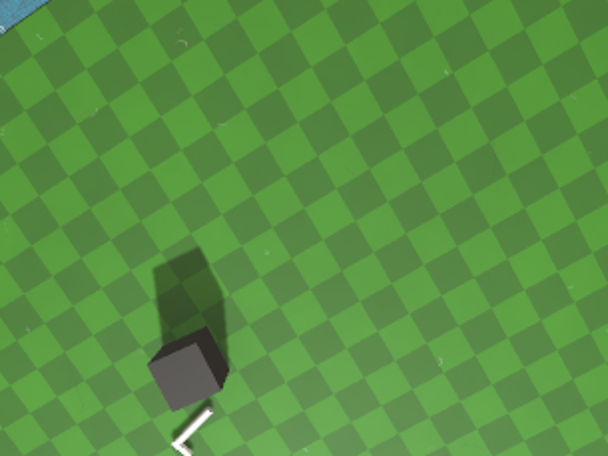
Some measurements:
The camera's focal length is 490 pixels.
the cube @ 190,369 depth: 26.2 centimeters
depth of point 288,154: 28.0 centimeters
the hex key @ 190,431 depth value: 29.3 centimeters
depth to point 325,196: 28.3 centimeters
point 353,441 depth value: 29.8 centimeters
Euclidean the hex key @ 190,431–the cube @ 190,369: 5.8 centimeters
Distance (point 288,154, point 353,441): 17.9 centimeters
